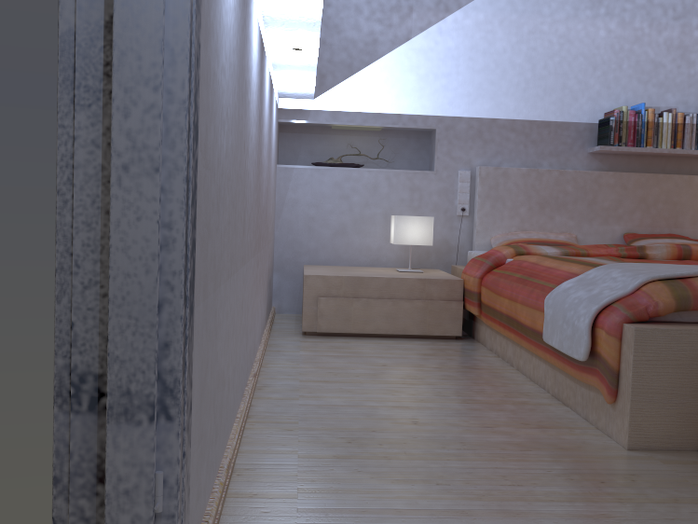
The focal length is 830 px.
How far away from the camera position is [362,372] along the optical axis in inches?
135

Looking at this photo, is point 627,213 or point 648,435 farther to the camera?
point 627,213

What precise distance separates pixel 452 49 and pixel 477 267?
1.70m

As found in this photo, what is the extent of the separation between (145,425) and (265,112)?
251 cm

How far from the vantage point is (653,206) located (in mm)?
5322

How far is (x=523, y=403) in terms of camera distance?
2.95m

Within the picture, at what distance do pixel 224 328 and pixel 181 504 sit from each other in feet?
2.34

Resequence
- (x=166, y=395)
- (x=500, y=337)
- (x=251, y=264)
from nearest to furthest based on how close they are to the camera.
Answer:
(x=166, y=395), (x=251, y=264), (x=500, y=337)

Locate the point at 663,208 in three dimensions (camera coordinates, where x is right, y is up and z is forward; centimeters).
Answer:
(204, 35, 532)

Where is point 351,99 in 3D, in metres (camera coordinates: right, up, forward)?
(0.02, 1.03, 5.27)

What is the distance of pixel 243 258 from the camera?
2.52 metres

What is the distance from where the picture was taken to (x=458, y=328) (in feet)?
14.5

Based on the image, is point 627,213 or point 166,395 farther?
point 627,213

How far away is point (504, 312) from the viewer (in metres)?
3.71

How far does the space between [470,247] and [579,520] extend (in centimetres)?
365

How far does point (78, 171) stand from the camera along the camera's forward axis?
1216 mm

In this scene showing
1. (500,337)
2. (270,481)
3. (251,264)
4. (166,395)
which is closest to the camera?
(166,395)

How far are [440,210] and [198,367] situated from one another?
402 centimetres

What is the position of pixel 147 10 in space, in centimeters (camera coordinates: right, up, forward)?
(-28, 35, 118)

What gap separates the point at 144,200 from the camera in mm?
1191

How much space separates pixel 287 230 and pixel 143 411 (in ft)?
13.5

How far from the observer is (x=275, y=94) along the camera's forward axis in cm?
467

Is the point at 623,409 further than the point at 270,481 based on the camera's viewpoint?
Yes
